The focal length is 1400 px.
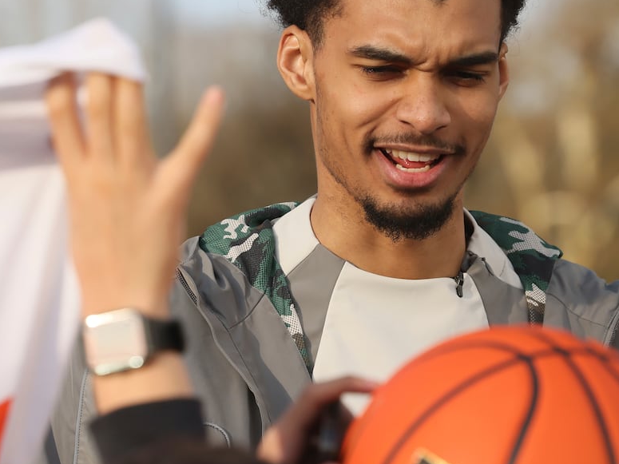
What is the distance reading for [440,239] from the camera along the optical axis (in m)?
3.48

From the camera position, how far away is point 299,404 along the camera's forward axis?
2257mm

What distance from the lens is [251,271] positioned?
336cm

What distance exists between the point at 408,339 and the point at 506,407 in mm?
1159

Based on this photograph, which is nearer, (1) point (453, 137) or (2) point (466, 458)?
(2) point (466, 458)

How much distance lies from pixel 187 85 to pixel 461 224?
33774 mm

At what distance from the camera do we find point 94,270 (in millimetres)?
2131

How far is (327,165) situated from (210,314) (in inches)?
24.1

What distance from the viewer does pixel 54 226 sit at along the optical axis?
248 cm

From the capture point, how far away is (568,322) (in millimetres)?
3341

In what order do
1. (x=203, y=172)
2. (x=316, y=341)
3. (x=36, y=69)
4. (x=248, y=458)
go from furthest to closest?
(x=203, y=172) → (x=316, y=341) → (x=36, y=69) → (x=248, y=458)

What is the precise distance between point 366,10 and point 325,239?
1.88 ft

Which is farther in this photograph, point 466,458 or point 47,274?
point 47,274

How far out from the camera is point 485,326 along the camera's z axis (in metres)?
3.41

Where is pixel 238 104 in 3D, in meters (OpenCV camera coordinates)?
(-1.58, -2.85, 31.26)

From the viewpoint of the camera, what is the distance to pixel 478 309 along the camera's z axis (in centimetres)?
343

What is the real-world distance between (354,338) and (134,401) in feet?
4.11

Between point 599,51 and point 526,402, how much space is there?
110ft

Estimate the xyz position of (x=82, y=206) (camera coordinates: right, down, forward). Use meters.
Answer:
(-0.35, -0.04, 2.14)

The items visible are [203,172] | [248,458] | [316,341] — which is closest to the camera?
[248,458]

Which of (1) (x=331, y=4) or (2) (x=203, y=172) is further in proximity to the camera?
(2) (x=203, y=172)

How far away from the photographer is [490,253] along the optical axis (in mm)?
3555

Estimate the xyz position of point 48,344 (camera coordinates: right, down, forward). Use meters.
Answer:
(-0.47, 0.20, 2.53)
